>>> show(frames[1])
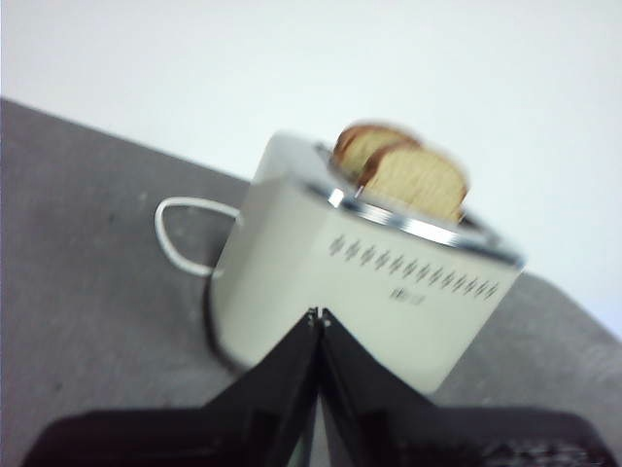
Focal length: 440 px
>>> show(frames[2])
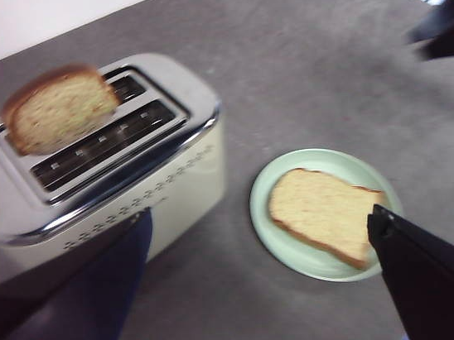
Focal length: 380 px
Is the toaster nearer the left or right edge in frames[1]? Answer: Right
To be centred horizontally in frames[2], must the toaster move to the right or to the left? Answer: Right
